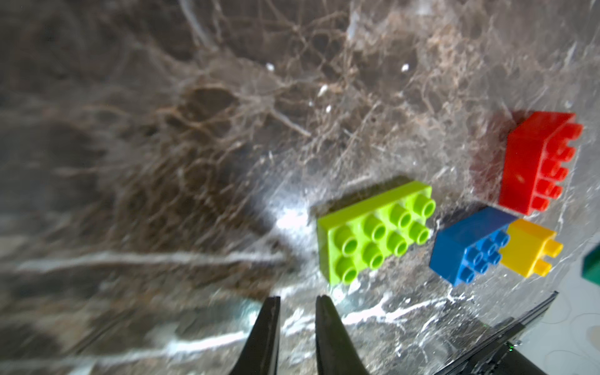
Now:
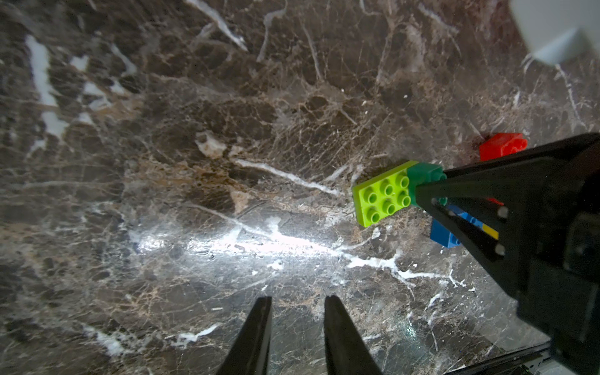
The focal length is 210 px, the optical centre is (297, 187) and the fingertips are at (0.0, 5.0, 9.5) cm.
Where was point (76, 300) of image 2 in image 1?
out of view
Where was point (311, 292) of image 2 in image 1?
out of view
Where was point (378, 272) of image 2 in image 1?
[358, 326]
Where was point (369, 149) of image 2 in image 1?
[339, 174]
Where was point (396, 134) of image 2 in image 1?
[387, 140]
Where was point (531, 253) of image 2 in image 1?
out of view
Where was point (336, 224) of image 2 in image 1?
[288, 297]
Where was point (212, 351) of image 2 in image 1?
out of view
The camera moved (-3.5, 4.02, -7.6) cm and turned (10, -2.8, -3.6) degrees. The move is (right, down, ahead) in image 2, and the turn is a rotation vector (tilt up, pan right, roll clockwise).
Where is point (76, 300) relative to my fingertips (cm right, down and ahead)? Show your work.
Match in image 1: out of view, so can't triangulate
Depth by eye: about 11.7 cm
Right of the camera: about -12.4 cm
Down from the camera: about 5.9 cm
From the fingertips = (right, down, depth) - fingertips = (-12.4, 5.9, 11.7) - (0.0, 5.0, 9.5) = (-12.4, 0.9, 2.2) cm
Is that point where the fingertips would close? no
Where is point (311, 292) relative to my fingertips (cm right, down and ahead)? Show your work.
Match in image 1: out of view, so can't triangulate
Depth by eye: about 17.7 cm
Right of the camera: about 1.2 cm
Down from the camera: about 8.2 cm
From the fingertips = (right, down, depth) - fingertips = (1.2, 8.2, 17.7) - (0.0, 5.0, 9.5) = (1.2, 3.2, 8.2) cm
Is that point where the fingertips would close? no
